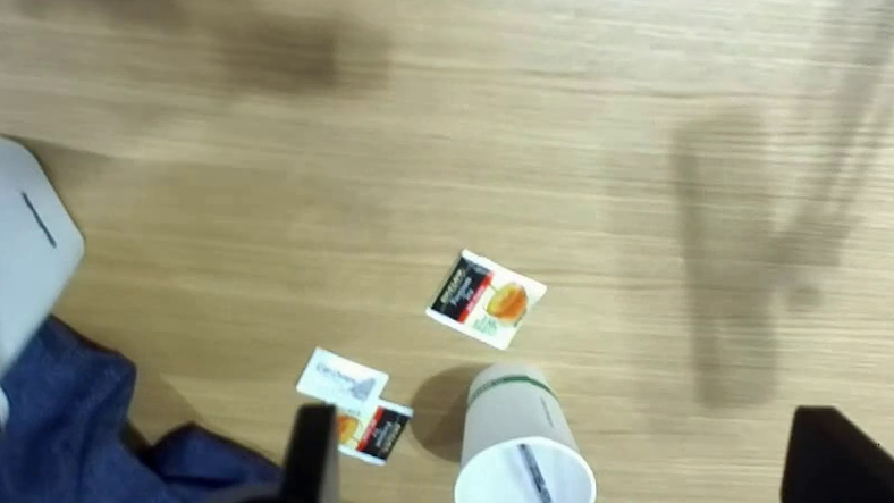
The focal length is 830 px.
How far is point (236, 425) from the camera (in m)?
0.626
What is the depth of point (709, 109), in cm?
49.9
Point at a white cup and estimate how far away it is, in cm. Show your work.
Location: (514, 412)
Endpoints: (462, 447), (589, 465)
Apparent size = √((589 - 462)² + (465 - 447)²) = 128 px
True size ≈ 8.0 cm
Distance from the camera = focal length · true size / apparent size = 830 · 8.0 / 128 = 51.9 cm
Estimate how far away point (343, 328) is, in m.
0.582
